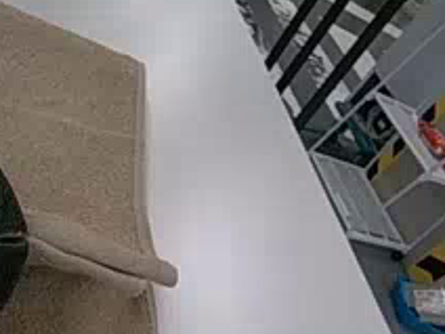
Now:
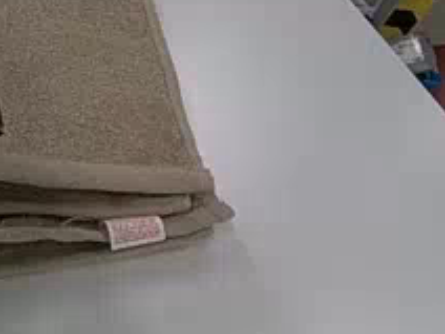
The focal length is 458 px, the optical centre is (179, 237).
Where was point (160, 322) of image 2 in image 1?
out of view
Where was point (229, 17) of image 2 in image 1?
out of view
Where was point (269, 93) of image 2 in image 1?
out of view
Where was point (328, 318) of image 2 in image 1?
out of view
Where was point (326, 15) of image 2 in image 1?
out of view
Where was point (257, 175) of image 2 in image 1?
out of view
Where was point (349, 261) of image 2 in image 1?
out of view
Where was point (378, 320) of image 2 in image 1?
out of view
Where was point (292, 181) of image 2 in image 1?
out of view
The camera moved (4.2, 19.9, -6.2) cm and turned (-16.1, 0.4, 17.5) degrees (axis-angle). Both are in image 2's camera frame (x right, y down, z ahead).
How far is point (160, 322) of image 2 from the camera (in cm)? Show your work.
Match in image 1: out of view, so can't triangulate
Depth by eye ~ 22.0 cm
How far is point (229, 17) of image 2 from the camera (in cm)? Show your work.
Match in image 1: out of view, so can't triangulate
Depth by eye ~ 37.5 cm
